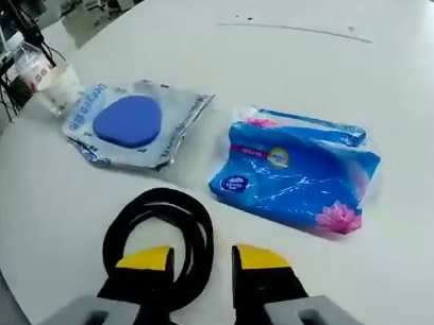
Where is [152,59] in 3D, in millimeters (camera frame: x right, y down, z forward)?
(-111, -183, 356)

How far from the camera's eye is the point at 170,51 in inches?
14.08

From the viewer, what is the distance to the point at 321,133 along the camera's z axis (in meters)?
0.178

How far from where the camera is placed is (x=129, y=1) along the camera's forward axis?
309.8cm

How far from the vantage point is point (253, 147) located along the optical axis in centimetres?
19.0

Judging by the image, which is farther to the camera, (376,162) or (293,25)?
(293,25)

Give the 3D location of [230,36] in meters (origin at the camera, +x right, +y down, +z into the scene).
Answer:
(0.027, -0.216, 0.346)

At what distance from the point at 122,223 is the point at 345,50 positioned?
0.370 meters

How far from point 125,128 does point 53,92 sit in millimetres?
139

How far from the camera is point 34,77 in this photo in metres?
0.258

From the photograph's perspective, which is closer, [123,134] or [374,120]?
[374,120]

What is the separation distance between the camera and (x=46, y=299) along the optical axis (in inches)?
6.18

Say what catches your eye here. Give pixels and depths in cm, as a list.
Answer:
- tissue pack (293, 179): 17.8 cm
- coil (159, 228): 18.9 cm

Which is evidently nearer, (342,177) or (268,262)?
(268,262)

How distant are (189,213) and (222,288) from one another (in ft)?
0.225

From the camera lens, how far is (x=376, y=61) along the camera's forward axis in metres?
0.249

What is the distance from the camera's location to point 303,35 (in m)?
0.310

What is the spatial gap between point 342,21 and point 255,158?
1.193ft
